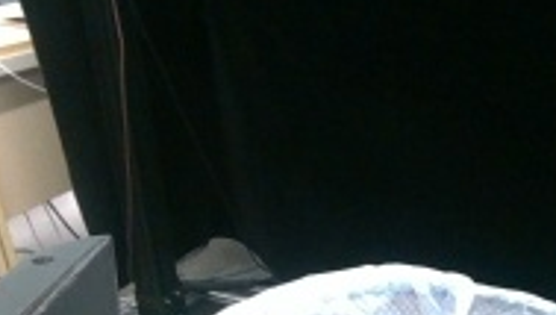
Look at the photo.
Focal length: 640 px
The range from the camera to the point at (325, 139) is 4.3 feet.
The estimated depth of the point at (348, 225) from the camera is 4.4 feet.
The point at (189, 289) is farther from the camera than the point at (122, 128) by 0.8 feet.
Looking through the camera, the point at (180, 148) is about 5.2 feet away.
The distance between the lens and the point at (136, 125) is 4.9 feet.
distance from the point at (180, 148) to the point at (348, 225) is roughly 1.6 feet
